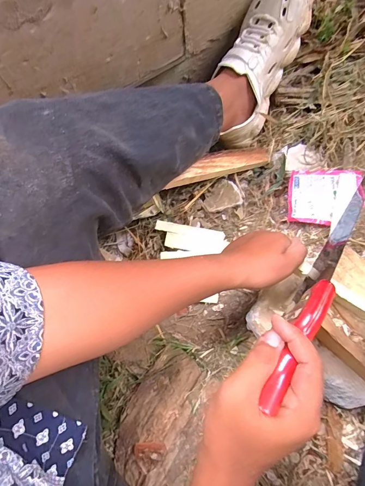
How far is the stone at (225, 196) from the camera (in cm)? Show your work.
Edge pixels: (202, 205), (240, 192)
Actual span ≈ 7.9 cm
Span in pixels = √((240 − 202)² + (205 − 192)²) = 40 px
Focal length ≈ 320 px
Distance = focal length × actual span ÷ span in pixels = 320 × 7.9 ÷ 40 = 63.2 cm
